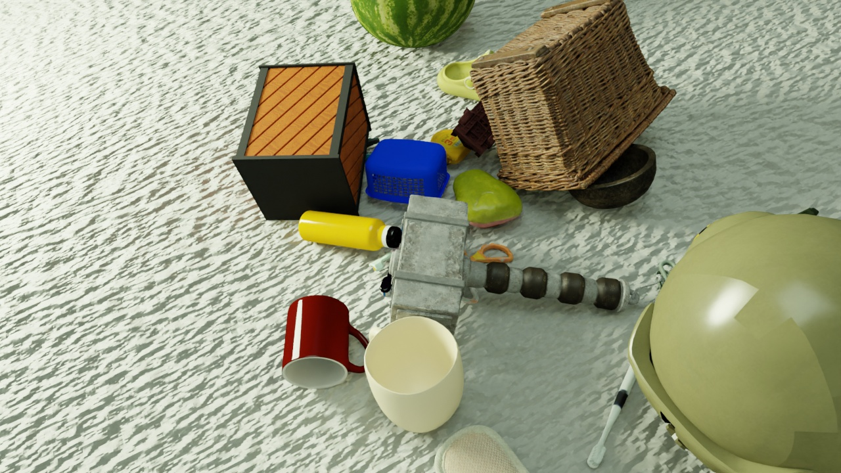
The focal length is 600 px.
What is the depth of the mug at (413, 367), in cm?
64.3
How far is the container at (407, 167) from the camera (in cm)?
87.4
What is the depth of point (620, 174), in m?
0.793
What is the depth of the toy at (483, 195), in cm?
84.0
